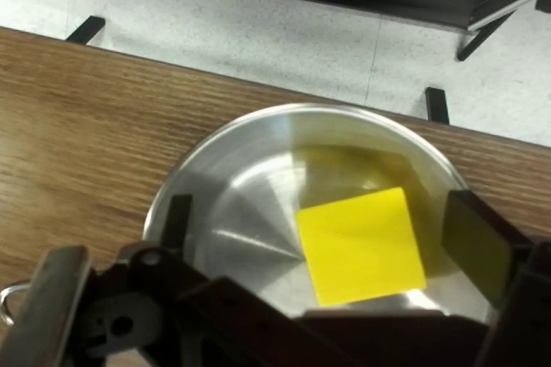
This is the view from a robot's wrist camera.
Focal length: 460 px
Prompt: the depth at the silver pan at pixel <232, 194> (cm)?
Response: 20.0 cm

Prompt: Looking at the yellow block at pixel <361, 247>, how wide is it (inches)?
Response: 1.6 in

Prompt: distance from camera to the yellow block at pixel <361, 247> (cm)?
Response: 17.4 cm

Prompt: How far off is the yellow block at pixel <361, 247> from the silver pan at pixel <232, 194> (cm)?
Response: 5.8 cm

